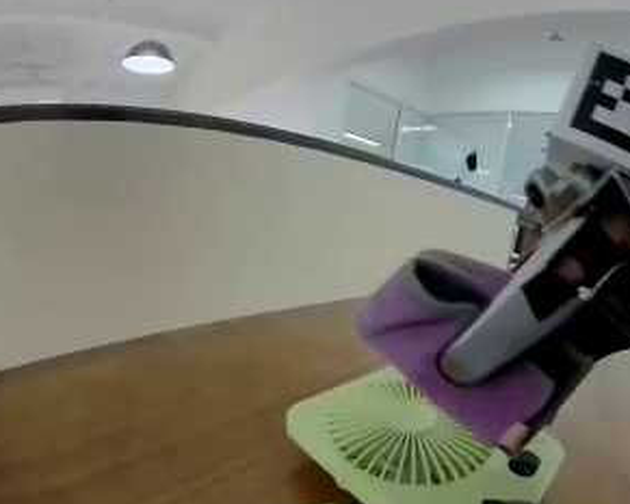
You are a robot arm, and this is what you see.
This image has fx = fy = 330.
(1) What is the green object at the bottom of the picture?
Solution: A small fan
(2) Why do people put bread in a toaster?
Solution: People put bread in a toaster to make it warm, brown and crisp.
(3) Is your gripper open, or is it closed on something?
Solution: My gripper is closed on a soft purple item.
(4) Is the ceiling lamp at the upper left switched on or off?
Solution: The ceiling lamp is switched on.
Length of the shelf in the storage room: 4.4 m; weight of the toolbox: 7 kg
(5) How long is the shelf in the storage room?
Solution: The shelf in the storage room is 4.4 m long.
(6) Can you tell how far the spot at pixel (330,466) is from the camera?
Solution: 16.9 cm
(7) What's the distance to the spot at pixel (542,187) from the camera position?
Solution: 15.8 cm
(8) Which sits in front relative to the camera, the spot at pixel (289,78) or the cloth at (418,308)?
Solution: the cloth at (418,308)
